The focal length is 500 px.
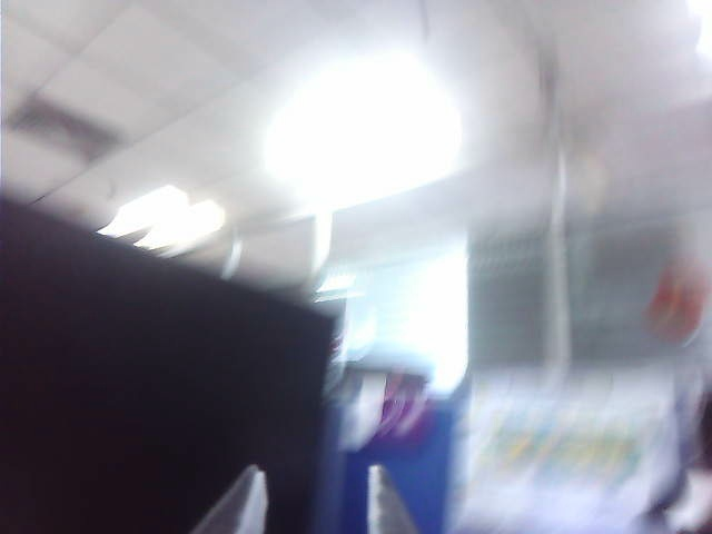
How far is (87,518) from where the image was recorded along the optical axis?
49.4 centimetres

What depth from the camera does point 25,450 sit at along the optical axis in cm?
45.9

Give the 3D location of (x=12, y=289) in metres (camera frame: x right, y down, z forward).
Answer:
(-0.322, 0.020, 0.463)

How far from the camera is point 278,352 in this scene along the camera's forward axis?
707 mm

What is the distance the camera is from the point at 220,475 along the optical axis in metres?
0.617

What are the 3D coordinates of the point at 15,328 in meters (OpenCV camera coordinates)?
(-0.319, 0.055, 0.461)

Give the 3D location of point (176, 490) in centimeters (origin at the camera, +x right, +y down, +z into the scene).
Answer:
(-21.2, 24.9, 57.0)

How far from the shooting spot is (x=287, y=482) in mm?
699

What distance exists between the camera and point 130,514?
1.732 ft

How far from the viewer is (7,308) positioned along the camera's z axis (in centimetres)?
45.8

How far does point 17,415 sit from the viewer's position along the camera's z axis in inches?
17.96

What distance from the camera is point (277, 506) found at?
681 millimetres
